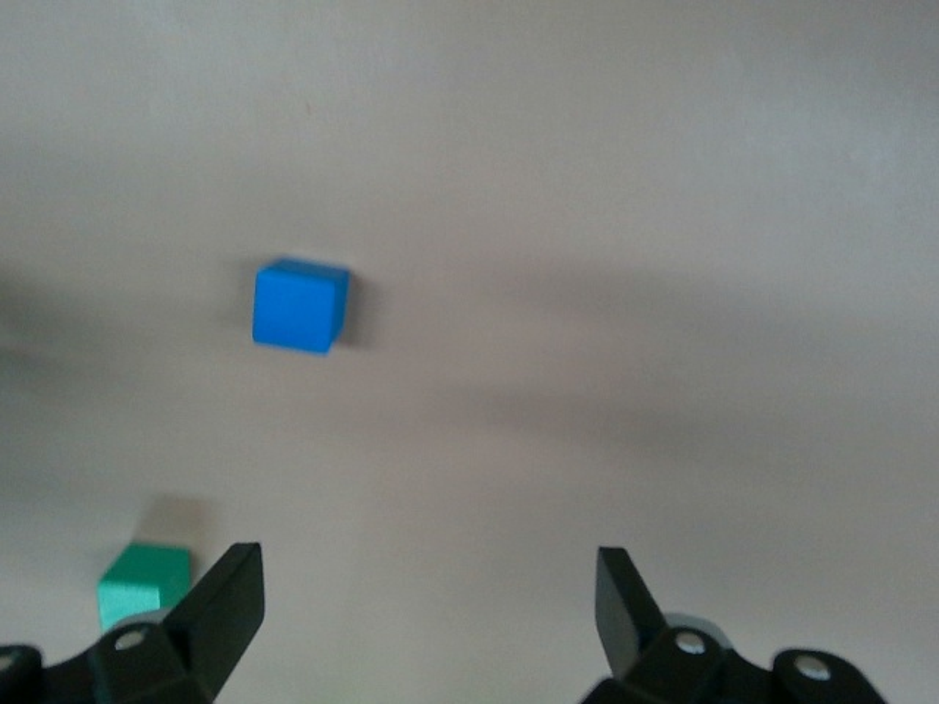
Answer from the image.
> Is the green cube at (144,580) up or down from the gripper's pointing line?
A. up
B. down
B
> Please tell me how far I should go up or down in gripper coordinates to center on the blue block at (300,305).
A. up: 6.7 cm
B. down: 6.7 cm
A
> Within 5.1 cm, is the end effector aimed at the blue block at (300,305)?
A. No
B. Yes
A
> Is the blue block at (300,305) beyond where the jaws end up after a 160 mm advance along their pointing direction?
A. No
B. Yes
B
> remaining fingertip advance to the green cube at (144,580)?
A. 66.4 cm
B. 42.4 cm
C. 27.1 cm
C
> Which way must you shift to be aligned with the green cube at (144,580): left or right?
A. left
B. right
A
